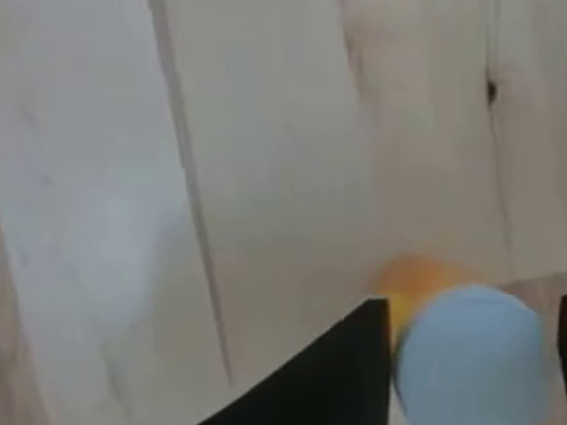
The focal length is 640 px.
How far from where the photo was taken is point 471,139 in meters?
0.15

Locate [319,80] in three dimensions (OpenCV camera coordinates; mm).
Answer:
(9, -32, 155)

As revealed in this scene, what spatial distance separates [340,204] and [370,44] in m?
0.04

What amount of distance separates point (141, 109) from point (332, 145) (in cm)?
4.5

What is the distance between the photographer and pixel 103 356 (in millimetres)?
163

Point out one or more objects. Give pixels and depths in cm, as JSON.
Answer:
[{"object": "orange bottle", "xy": [455, 354], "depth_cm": 9.1}]

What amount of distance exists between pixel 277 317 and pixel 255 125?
1.83 inches

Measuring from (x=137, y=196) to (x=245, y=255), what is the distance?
0.03 m

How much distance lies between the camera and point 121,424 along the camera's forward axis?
0.537 feet

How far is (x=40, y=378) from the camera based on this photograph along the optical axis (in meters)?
0.16

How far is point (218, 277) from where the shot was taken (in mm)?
160

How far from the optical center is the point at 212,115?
15.8 centimetres

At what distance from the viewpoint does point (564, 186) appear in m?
0.15

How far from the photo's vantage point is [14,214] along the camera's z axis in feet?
0.53

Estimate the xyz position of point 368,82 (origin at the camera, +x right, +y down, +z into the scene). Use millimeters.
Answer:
(21, -32, 154)
